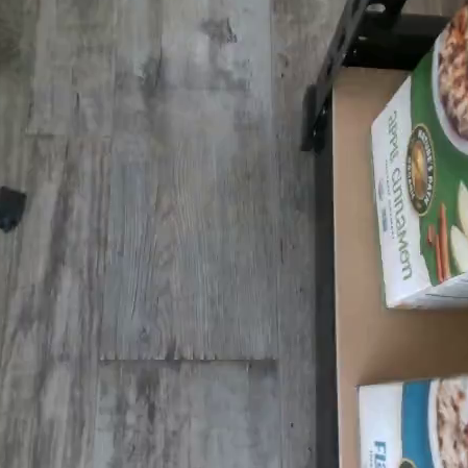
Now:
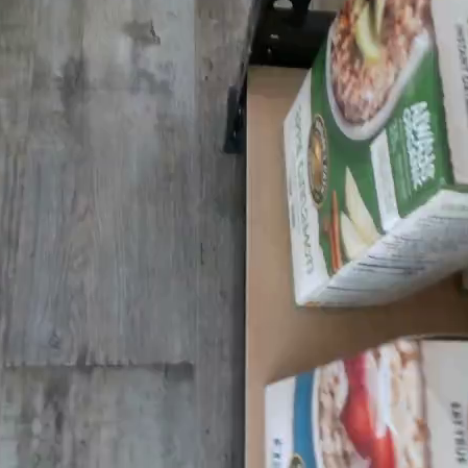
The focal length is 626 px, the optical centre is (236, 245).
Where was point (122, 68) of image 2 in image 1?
[200, 66]
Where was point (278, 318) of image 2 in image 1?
[368, 319]
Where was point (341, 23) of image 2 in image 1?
[452, 37]
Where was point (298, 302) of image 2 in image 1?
[389, 304]
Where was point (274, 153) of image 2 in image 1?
[361, 155]
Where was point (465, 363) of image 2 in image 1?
out of view
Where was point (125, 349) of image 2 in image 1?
[211, 345]
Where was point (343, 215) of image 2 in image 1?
[454, 228]
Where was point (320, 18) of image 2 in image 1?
[413, 21]
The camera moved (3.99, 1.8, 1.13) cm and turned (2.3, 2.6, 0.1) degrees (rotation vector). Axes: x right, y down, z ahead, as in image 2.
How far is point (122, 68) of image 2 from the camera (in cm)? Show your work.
Match in image 1: (200, 66)
Lens distortion: small
Without the rotation = (200, 66) rotated by (-2.3, -2.6, -0.1) degrees = (172, 92)
Parallax in x = 172 - 122 = 50 px
Pixels from centre = 172 - 236 = -64 px
Depth = (focal length * move right - pixels from centre * move ahead) / parallax = (626 * 3.99 - (-64) * 1.13) / 50 = (2497.74 - (-72.32)) / 50 = 2570.06 / 50 = 51.4 cm
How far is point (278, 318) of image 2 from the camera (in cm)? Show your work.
Match in image 1: (368, 319)
Lens distortion: small
Without the rotation = (368, 319) rotated by (-2.3, -2.6, -0.1) degrees = (339, 344)
Parallax in x = 339 - 278 = 61 px
Pixels from centre = 339 - 236 = 103 px
Depth = (focal length * move right - pixels from centre * move ahead) / parallax = (626 * 3.99 - 103 * 1.13) / 61 = (2497.74 - 116.39) / 61 = 2381.35 / 61 = 39.0 cm
